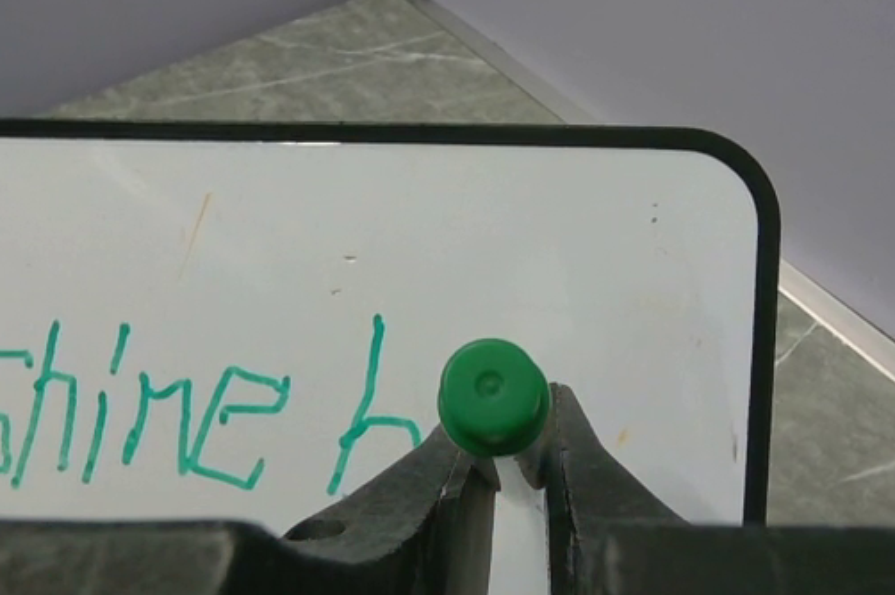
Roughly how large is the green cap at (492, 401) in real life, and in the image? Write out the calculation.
True span ≈ 1.5 cm
Opposite edges: (492, 339), (492, 455)
Span in the image = 455 - 339 = 116 px
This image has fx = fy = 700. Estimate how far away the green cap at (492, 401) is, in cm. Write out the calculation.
Depth = focal length × true span / span in the image = 700 × 1.5 / 116 = 9.1 cm
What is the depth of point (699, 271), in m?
0.183
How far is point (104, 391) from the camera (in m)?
0.204
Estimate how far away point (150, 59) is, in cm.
63.5
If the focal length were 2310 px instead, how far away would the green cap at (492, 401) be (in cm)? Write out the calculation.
Depth = focal length × true span / span in the image = 2310 × 1.5 / 116 = 29.9 cm
